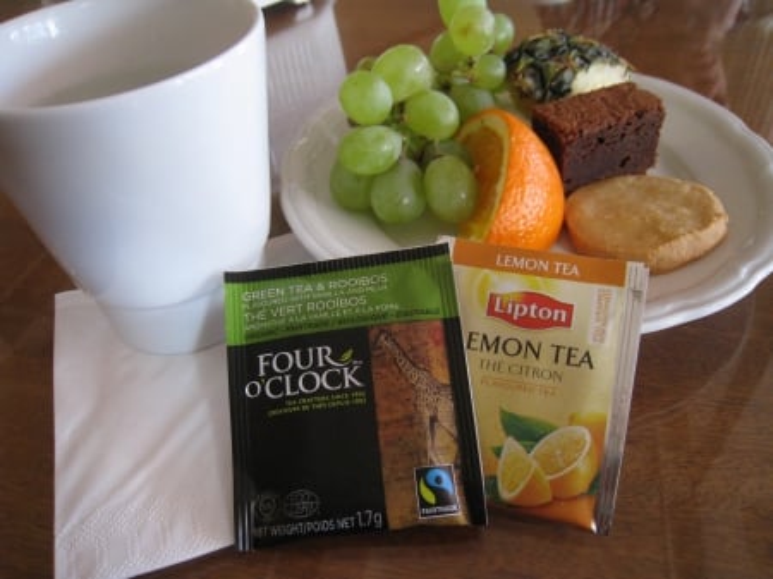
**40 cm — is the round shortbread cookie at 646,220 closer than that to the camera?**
Yes.

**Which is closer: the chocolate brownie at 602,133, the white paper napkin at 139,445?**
The white paper napkin.

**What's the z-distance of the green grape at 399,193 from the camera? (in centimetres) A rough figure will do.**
31 cm.

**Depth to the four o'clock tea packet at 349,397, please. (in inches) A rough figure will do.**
10 in.

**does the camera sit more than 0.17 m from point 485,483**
Yes.

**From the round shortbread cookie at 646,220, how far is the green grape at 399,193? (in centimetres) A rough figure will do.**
9 cm.

